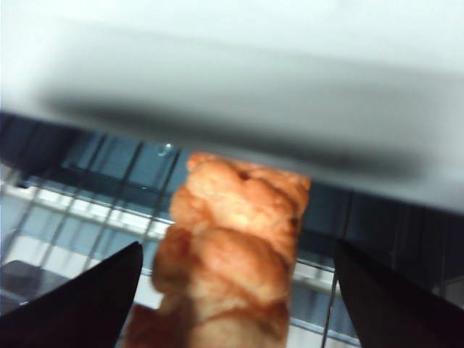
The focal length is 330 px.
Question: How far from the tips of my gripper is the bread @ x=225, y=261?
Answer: 16 mm

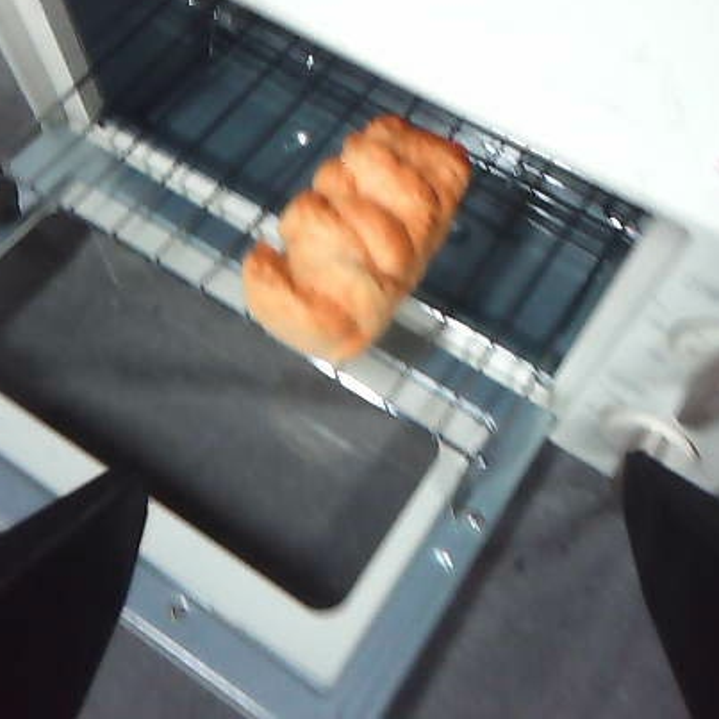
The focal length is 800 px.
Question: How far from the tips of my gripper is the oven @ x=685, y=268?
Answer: 134 mm

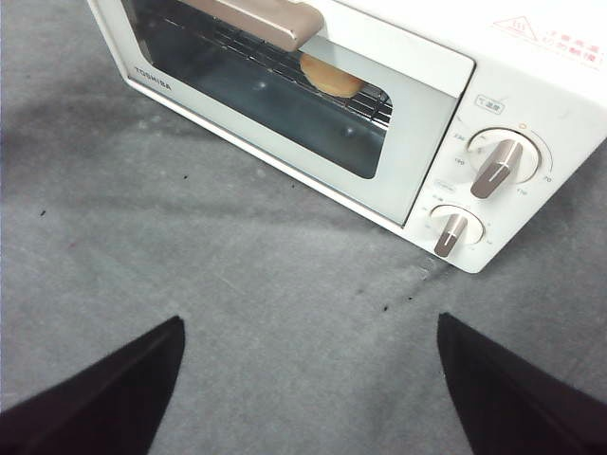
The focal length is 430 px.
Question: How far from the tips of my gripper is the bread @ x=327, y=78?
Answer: 211 mm

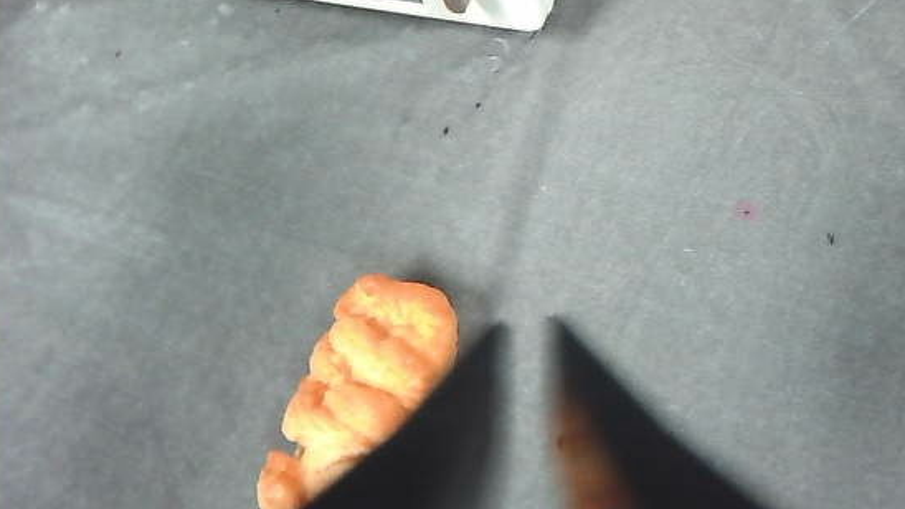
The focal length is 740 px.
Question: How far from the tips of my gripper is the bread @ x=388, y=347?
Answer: 194 mm

